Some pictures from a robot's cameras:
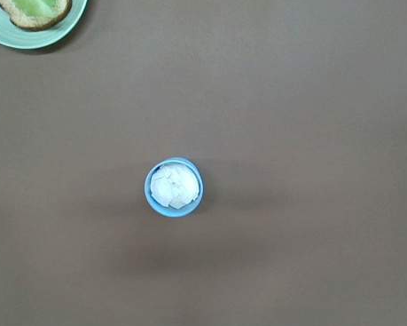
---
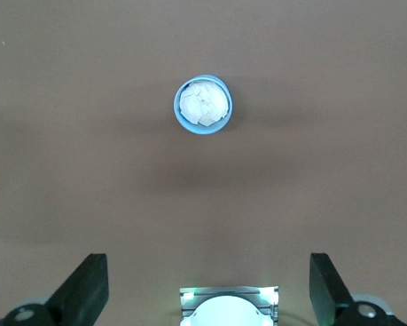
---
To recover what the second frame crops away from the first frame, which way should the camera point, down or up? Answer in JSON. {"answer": "up"}
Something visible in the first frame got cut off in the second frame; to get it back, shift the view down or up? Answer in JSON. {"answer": "up"}
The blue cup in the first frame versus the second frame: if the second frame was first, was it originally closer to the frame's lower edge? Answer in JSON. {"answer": "no"}
